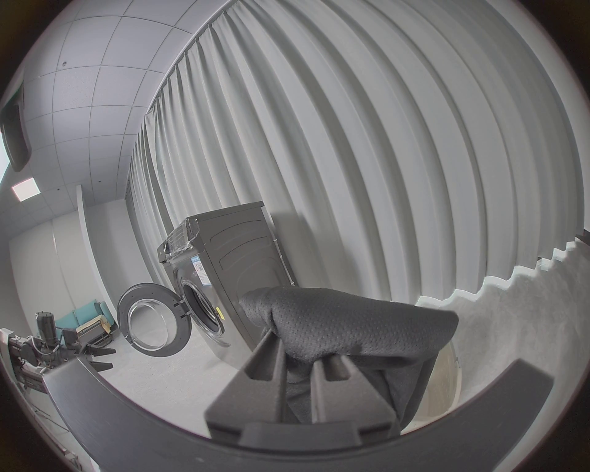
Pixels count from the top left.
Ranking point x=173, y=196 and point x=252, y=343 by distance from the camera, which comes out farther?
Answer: point x=173, y=196
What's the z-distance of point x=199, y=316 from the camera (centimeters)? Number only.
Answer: 75.6
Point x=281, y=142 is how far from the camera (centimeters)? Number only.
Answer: 78.4
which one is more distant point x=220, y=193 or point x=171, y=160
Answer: point x=171, y=160
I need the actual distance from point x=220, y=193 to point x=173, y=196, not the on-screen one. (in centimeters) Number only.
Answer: 85.2
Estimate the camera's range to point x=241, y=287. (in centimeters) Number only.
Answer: 58.0
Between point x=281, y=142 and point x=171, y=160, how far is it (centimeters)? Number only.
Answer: 138.3
